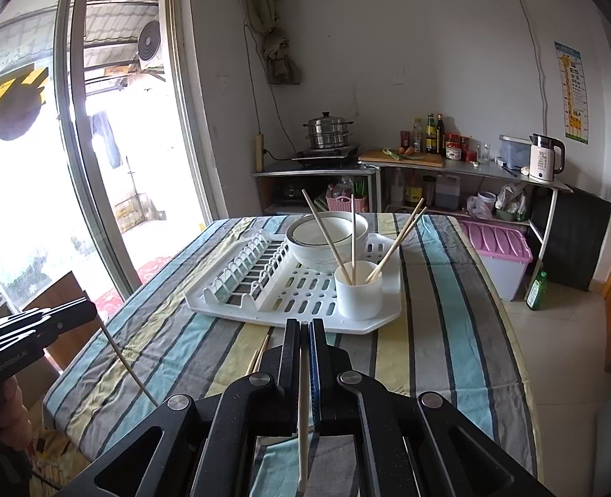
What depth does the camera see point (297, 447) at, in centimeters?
21.3
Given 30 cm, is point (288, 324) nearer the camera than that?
Yes
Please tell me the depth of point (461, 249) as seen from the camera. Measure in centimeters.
49.5
